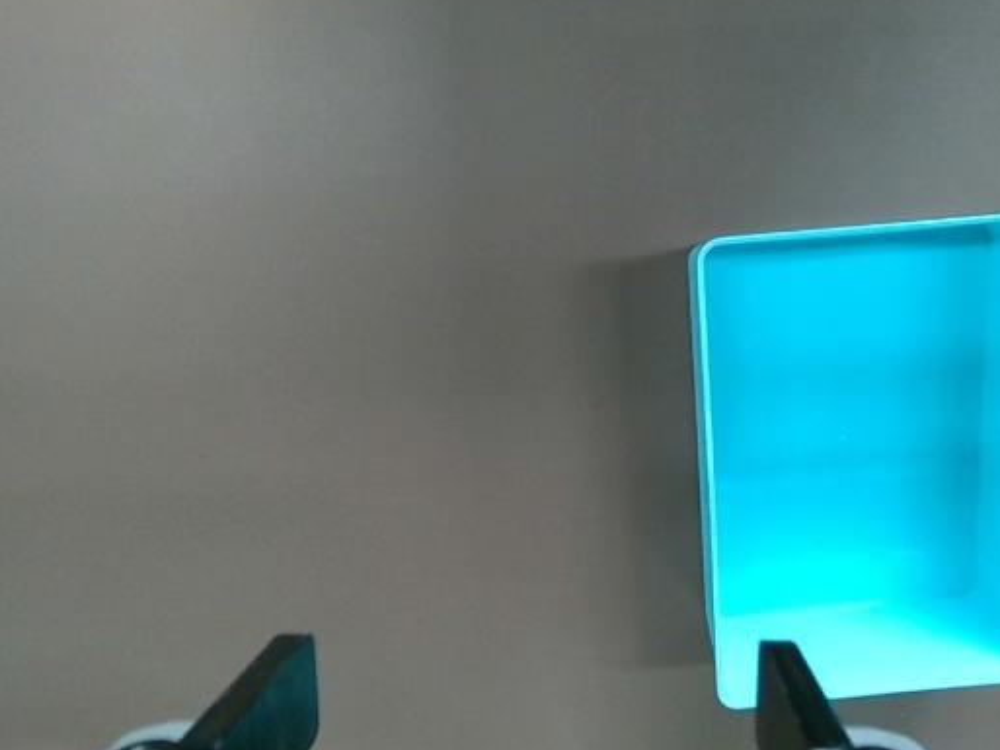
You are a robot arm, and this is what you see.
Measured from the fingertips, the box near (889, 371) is 0.432m away.
